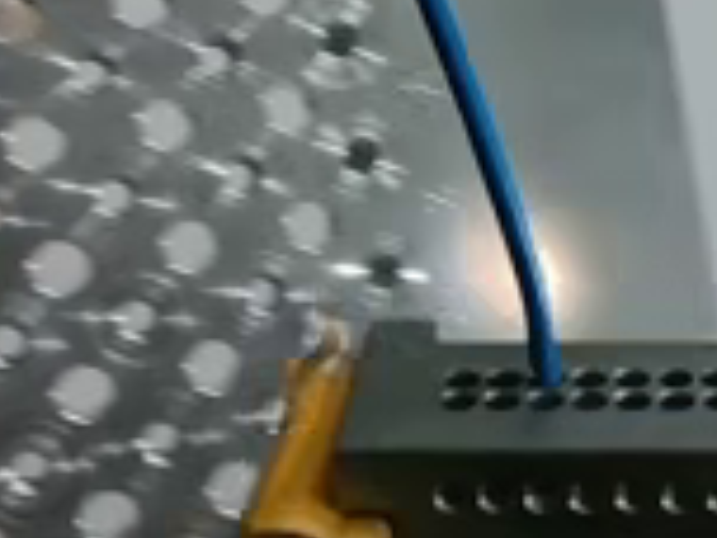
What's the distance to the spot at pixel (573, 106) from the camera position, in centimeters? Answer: 25.0 centimeters
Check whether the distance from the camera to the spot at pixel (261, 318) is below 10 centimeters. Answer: no
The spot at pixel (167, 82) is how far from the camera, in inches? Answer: 9.3 inches
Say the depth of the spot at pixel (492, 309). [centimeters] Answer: 24.8 centimeters
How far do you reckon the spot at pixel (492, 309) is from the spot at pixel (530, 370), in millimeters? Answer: 130 millimeters
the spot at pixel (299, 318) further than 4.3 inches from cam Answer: yes
